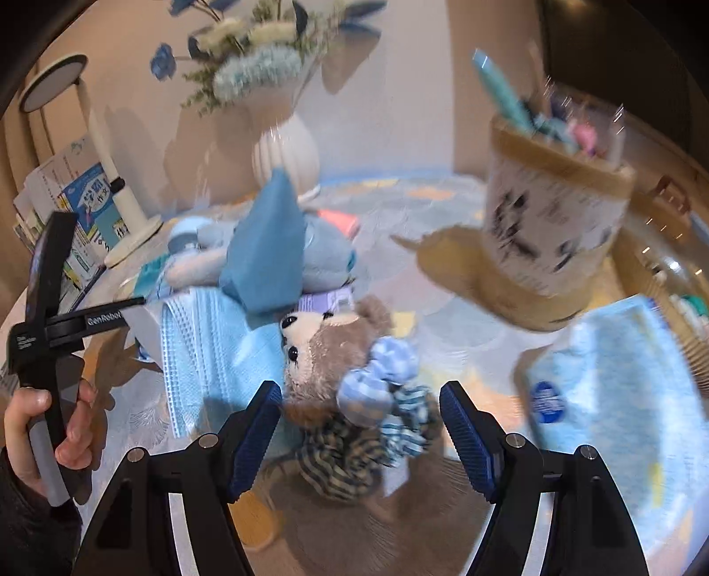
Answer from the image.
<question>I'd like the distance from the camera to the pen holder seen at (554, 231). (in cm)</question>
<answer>10.6 centimeters, roughly.</answer>
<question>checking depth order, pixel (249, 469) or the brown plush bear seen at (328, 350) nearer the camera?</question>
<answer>Pixel (249, 469) is closer to the camera.</answer>
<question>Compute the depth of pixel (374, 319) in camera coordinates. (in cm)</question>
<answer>Looks like 12.1 centimeters.</answer>
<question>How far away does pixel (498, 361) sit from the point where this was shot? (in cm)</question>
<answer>Around 15.0 centimeters.</answer>
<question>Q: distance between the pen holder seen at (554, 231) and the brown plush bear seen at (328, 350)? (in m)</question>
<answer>Best guess: 0.123 meters.</answer>
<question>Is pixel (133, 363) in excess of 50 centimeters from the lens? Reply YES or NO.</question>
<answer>NO.</answer>
